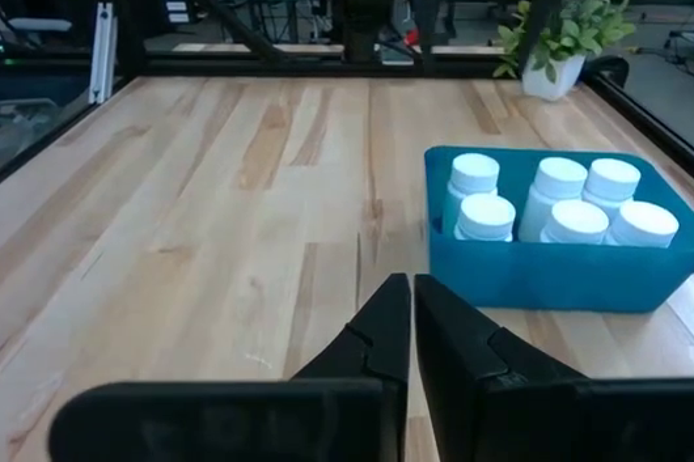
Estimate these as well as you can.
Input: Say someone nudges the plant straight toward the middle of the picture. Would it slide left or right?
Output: left
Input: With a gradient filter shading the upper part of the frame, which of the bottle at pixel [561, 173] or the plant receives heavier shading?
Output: the plant
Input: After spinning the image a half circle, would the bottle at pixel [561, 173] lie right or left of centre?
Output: left
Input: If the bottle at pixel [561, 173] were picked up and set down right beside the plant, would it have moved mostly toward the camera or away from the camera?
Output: away from the camera
